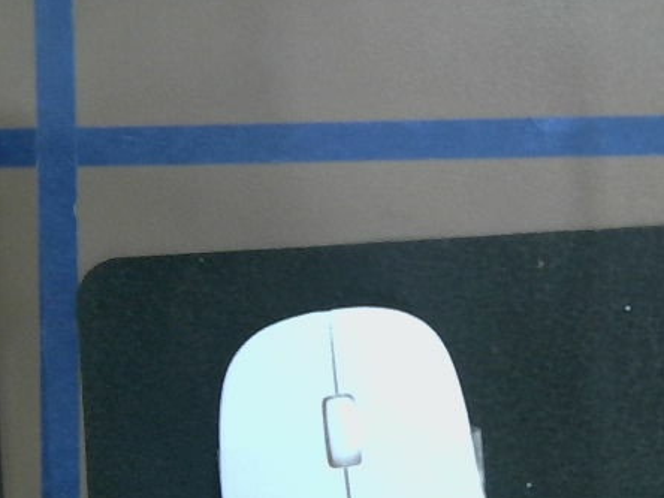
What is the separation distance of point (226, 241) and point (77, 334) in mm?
45

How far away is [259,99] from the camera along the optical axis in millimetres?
181

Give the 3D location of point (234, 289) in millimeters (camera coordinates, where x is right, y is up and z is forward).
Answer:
(-25, -10, 178)

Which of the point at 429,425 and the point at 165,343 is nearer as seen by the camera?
the point at 429,425

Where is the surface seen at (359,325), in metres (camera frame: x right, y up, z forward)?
(0.006, -0.018, 0.161)

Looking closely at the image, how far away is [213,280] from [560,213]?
0.089m

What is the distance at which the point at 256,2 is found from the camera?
18.2cm

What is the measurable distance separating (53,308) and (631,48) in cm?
16.1

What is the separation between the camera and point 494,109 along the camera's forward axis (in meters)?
0.175

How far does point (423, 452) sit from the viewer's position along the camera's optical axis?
15.3cm

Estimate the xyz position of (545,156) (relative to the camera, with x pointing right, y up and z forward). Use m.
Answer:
(0.054, 0.023, 0.174)

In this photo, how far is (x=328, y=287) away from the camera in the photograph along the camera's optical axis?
0.176 meters

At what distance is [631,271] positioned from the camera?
6.67 inches

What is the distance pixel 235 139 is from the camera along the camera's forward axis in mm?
181

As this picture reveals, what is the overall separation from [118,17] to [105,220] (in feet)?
0.170

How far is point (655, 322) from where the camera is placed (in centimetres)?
16.8

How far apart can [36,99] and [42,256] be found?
0.040 m

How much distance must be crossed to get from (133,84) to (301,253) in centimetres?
6.1

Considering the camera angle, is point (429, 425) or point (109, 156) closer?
point (429, 425)

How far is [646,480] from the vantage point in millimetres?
166
